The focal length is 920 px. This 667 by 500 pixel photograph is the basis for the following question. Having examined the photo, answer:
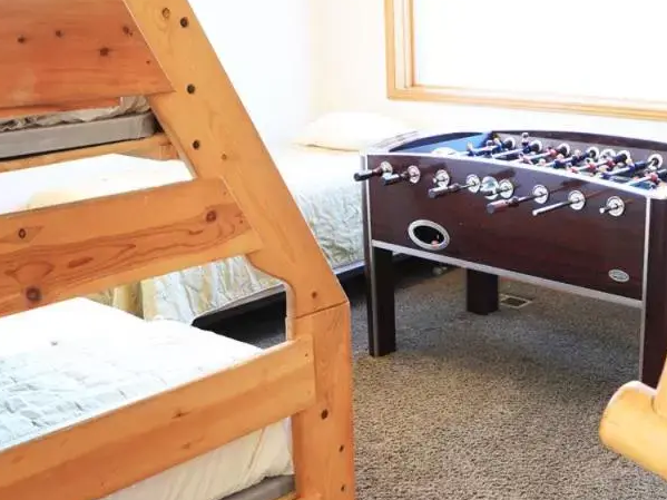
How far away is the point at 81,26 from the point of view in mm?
1484

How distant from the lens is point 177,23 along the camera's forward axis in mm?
1636

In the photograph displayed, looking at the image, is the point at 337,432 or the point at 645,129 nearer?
the point at 337,432

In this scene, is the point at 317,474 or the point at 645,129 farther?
the point at 645,129

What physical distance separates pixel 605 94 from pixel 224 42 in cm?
187

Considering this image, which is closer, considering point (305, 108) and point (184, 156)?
point (184, 156)

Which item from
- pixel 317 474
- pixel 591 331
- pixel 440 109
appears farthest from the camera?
pixel 440 109

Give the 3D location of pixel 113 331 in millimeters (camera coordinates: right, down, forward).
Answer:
(-521, 196, 2257)

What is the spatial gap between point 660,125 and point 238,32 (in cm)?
212

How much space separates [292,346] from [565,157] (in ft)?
5.52

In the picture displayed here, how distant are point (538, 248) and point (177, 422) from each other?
4.86 ft

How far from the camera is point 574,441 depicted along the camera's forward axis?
2684 mm

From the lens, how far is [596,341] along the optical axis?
3452 millimetres

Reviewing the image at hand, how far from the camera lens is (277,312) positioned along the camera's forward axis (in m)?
3.89

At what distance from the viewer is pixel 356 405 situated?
3025 mm

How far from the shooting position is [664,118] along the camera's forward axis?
3612 millimetres

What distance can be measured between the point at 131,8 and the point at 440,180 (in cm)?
163

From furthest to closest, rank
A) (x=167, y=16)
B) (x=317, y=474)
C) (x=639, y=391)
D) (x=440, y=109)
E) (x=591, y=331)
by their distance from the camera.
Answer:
(x=440, y=109), (x=591, y=331), (x=317, y=474), (x=167, y=16), (x=639, y=391)

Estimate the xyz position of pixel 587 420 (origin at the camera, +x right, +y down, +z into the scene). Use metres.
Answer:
(0.80, 0.54, 2.82)

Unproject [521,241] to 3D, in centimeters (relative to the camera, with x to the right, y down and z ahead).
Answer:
(59, -3, 286)

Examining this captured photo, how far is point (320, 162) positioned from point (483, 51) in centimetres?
97

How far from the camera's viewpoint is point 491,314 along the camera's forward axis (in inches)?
150

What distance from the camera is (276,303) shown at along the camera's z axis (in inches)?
151
